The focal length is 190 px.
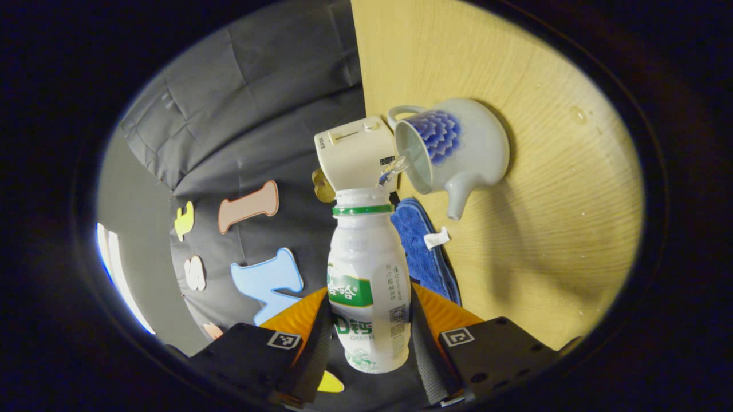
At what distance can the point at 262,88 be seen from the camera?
0.49 meters

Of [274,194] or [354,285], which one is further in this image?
[274,194]

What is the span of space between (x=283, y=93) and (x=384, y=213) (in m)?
0.70

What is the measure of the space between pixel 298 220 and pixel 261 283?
0.28 m

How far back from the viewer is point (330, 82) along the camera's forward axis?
0.49 metres

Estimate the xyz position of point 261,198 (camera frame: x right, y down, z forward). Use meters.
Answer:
(-0.367, -0.048, 0.578)

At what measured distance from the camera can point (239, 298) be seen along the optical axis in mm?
490

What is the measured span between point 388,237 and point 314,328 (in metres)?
0.08

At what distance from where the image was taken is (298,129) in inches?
20.02

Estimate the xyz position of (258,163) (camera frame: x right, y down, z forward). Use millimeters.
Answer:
(-403, -198, 590)

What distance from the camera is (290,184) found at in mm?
580

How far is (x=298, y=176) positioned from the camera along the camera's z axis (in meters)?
0.58

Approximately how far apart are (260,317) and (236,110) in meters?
0.91

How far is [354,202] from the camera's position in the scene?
10.3 centimetres

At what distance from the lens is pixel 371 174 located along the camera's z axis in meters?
0.36

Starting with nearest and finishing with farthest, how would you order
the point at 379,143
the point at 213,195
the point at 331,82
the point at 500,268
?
1. the point at 500,268
2. the point at 379,143
3. the point at 331,82
4. the point at 213,195

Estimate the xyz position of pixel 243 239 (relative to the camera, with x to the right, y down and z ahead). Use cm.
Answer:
(-43.0, 11.8, 54.0)

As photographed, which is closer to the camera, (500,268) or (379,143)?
(500,268)

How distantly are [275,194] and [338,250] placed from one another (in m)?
0.56

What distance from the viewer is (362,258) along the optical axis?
0.10 metres

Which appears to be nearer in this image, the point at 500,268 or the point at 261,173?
the point at 500,268

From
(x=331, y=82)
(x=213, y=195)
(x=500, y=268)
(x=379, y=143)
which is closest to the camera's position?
(x=500, y=268)

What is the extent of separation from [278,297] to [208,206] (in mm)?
567
